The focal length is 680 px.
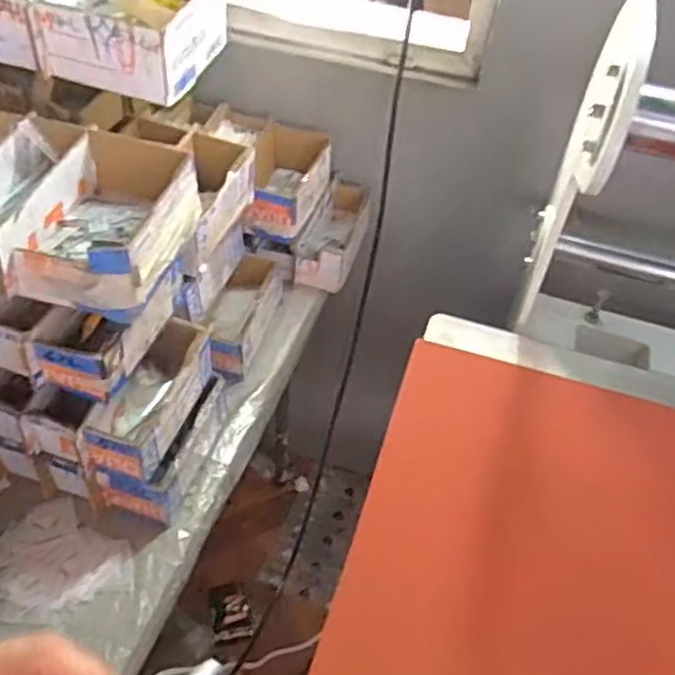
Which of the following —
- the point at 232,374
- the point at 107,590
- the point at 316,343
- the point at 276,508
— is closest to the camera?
the point at 107,590

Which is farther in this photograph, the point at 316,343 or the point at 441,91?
the point at 316,343

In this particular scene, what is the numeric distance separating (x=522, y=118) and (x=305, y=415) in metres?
0.760

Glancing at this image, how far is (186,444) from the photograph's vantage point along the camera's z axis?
71.7 centimetres

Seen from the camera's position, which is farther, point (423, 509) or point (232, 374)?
point (232, 374)

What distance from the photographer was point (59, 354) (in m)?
0.587

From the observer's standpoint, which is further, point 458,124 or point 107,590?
point 458,124

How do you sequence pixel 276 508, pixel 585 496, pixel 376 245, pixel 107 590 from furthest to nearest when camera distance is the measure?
pixel 276 508 → pixel 376 245 → pixel 107 590 → pixel 585 496

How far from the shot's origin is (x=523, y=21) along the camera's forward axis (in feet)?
2.709

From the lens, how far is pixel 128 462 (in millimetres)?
659

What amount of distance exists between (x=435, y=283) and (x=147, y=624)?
0.629 meters

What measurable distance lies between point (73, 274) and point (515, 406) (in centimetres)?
44.1

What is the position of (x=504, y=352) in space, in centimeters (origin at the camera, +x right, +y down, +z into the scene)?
(19.2, 1.7, 78.2)

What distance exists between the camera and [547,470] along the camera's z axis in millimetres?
636

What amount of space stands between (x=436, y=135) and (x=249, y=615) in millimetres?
1058

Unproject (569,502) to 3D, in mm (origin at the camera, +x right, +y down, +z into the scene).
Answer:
(208, 147, 608)

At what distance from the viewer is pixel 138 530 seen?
2.355ft

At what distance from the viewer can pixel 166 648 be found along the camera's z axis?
4.459 feet

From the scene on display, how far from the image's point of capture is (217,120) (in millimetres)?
975

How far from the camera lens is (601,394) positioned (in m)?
0.711

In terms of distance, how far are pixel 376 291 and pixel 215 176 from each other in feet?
1.148

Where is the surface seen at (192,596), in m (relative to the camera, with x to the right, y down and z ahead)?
(-0.303, 0.542, 1.420)

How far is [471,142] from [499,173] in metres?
0.059
